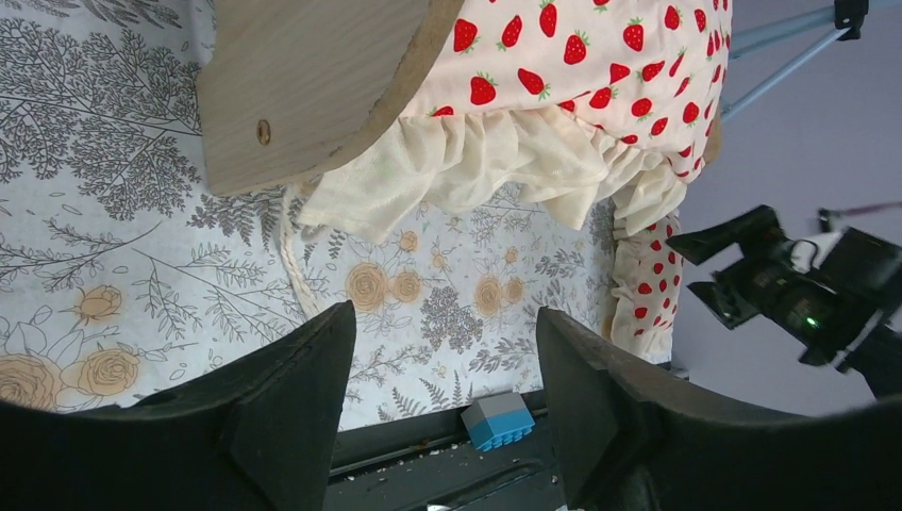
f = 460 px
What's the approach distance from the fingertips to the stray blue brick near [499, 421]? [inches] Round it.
3 inches.
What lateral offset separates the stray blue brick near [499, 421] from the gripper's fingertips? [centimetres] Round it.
5 centimetres to the right.
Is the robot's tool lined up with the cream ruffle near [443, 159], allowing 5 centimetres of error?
Yes.
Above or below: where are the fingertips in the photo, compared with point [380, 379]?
Above.
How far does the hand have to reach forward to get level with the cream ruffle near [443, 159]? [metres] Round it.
0.12 metres.
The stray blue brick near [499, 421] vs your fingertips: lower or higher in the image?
Lower.
